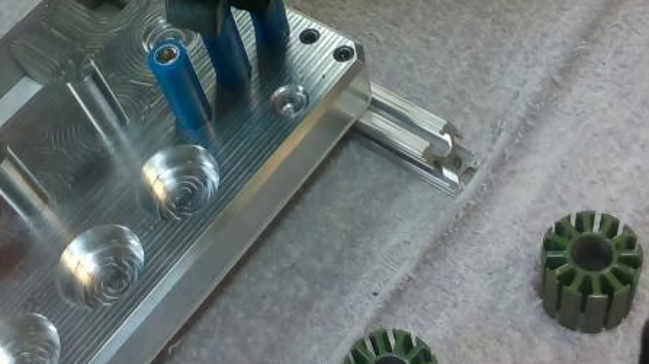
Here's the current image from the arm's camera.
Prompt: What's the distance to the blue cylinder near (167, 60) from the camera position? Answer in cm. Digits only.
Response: 39.5

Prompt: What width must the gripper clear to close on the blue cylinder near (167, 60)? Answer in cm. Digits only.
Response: 1.7

